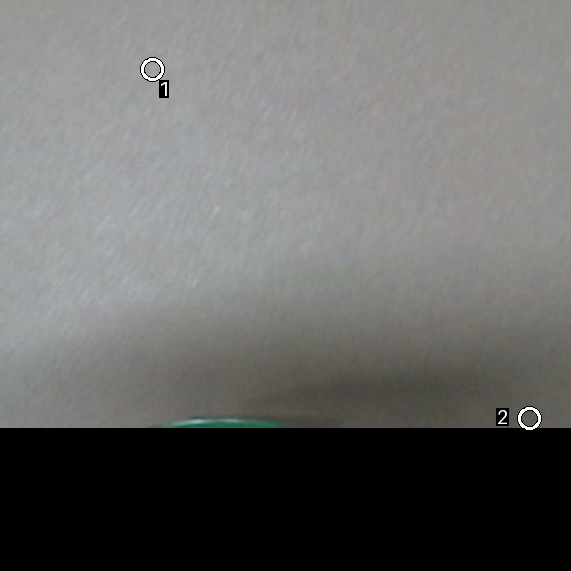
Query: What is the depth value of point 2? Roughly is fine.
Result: about 6in
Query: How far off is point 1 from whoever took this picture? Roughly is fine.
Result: about 6in
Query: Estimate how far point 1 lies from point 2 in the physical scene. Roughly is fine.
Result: about 4in
